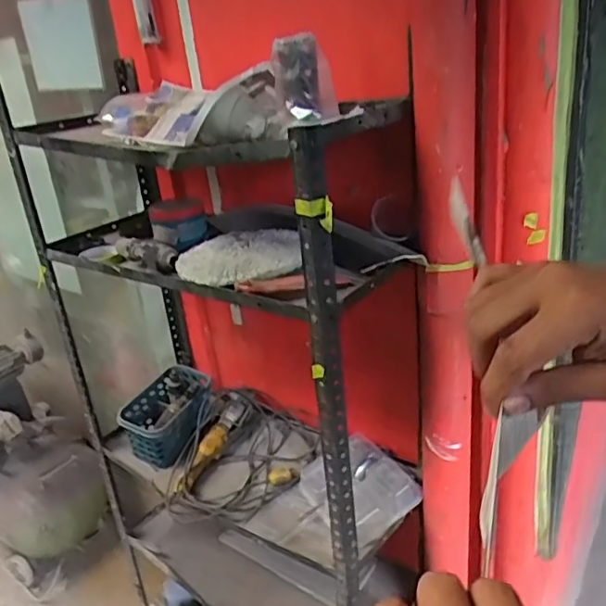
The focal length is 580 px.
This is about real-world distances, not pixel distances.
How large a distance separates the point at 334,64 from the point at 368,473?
73.6cm

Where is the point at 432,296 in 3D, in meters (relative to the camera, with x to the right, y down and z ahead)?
(0.193, -0.009, 0.861)

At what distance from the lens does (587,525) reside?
1.839 metres

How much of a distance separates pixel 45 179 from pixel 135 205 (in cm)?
25.0

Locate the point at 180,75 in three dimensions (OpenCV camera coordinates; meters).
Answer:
(-0.221, -0.409, 1.035)

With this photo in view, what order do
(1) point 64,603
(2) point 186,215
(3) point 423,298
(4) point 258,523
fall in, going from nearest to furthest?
(3) point 423,298
(2) point 186,215
(4) point 258,523
(1) point 64,603

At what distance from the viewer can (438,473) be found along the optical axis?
40.02 inches

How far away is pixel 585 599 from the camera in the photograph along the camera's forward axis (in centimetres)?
156.3

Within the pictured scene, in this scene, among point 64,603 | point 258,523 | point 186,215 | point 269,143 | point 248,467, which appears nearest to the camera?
point 269,143

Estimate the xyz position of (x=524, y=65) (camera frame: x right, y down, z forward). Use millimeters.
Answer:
(210, -225, 546)

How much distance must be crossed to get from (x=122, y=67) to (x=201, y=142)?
0.504 meters

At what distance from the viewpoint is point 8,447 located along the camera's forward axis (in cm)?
159.8

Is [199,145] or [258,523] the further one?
[258,523]

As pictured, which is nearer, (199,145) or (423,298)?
(199,145)

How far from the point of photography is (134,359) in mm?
1806

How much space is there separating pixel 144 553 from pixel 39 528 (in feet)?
1.396

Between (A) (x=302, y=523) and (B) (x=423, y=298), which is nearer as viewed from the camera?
(B) (x=423, y=298)

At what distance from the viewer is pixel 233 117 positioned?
71.5 cm

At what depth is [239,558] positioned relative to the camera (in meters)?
1.382

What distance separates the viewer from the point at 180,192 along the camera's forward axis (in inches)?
45.27

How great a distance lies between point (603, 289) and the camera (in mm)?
326

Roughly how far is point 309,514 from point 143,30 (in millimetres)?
940

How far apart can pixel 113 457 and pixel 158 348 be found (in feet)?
1.352
